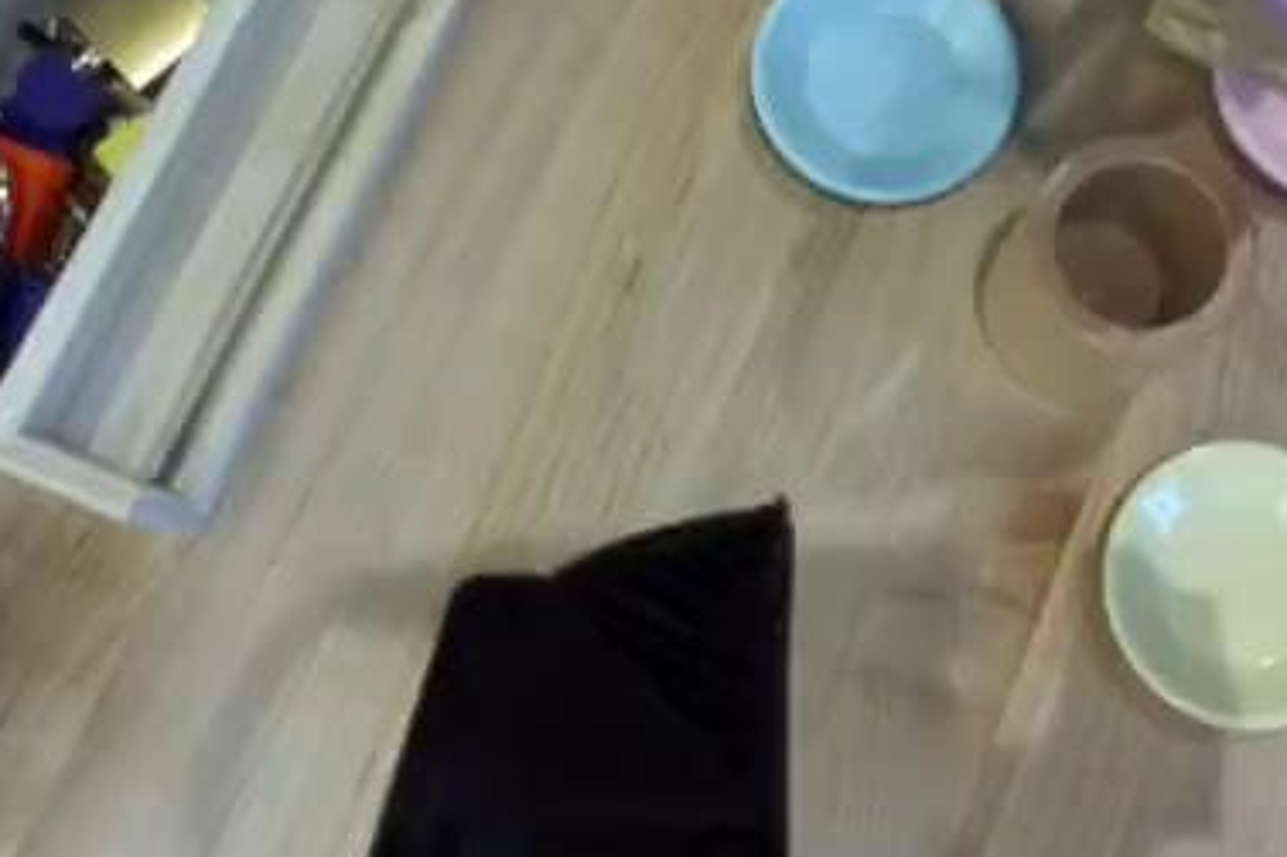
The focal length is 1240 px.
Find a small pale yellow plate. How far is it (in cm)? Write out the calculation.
Pixel: (1244, 582)
Edges: (1201, 444), (1275, 728)
Size in pixels = sqrt((1275 - 1201)^2 + (728 - 444)^2) = 293 px
Real size: about 8.0 cm
Depth = focal length * real size / size in pixels = 1240 * 8.0 / 293 = 33.9 cm
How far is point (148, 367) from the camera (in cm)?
34.0
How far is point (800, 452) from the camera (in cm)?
35.5
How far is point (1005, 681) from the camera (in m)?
0.35
